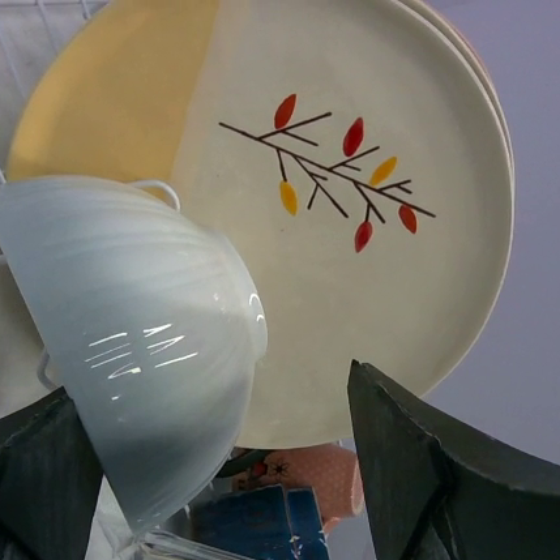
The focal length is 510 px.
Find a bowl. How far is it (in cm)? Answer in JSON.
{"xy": [139, 340], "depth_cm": 11.7}
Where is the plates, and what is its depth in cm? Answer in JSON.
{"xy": [354, 196], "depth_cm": 19.7}
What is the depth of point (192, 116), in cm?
18.5
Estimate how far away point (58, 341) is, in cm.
11.1
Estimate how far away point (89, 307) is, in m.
0.113
